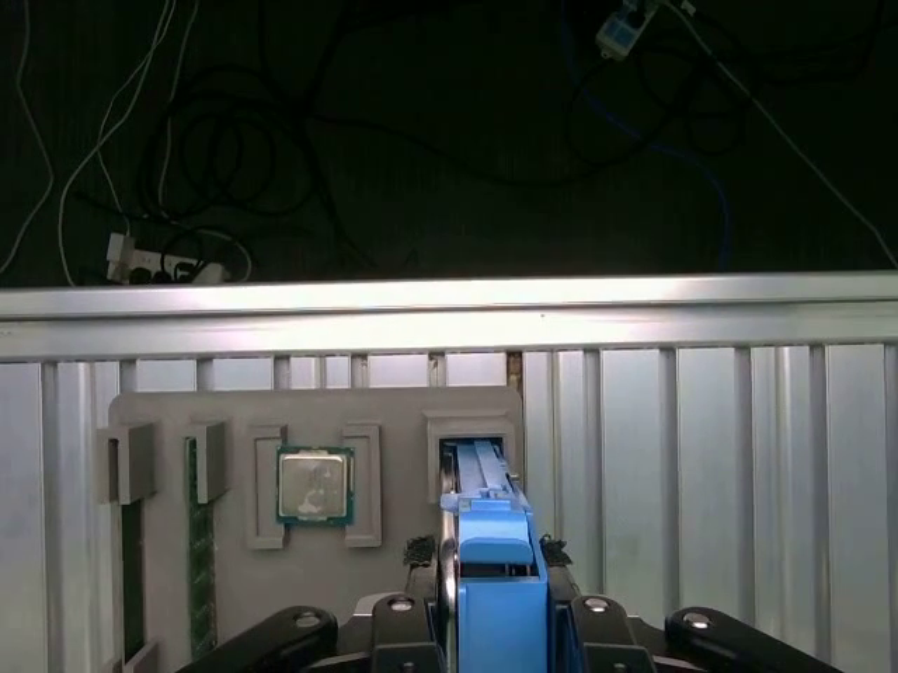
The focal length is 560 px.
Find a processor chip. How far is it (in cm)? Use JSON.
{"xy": [313, 476], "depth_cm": 26.1}
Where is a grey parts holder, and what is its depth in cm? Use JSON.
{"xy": [272, 567], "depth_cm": 27.3}
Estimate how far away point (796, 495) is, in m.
0.285
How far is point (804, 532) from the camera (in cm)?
28.5
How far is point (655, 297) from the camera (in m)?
0.282
